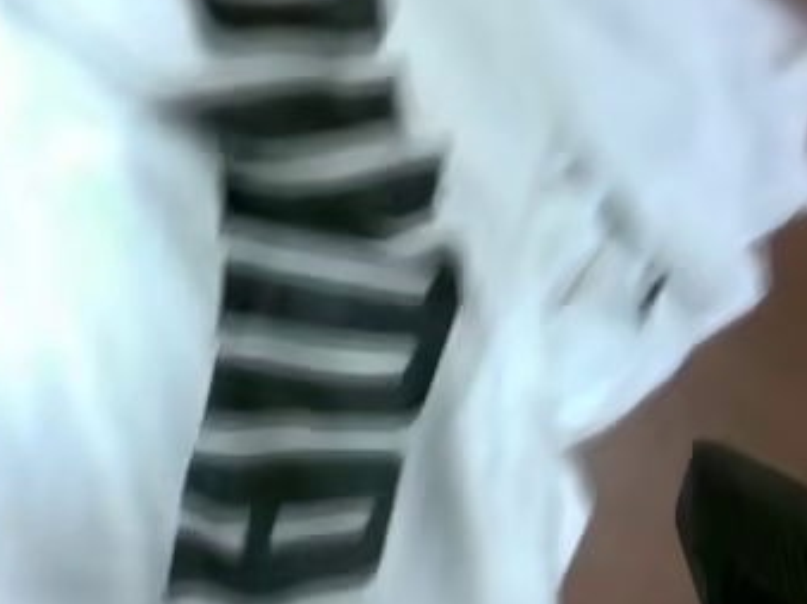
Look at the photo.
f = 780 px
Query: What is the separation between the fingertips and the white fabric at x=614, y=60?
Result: About 0.282 m straight-line.
